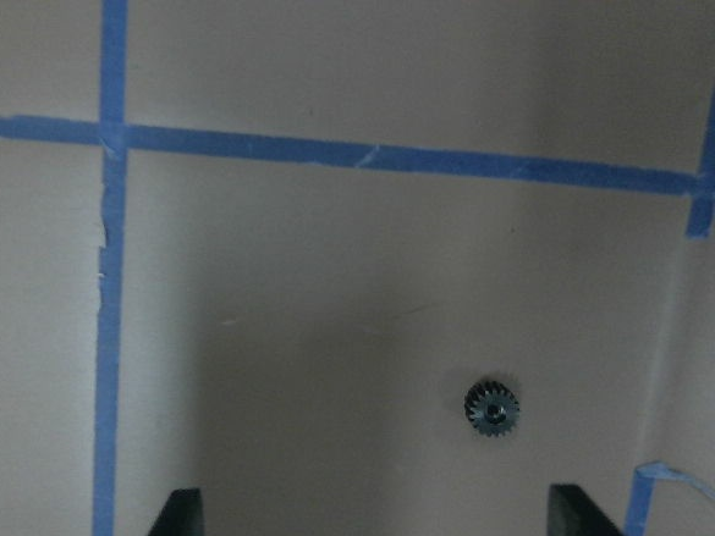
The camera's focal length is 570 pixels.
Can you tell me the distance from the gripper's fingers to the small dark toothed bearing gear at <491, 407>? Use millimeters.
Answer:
I estimate 103 millimetres.
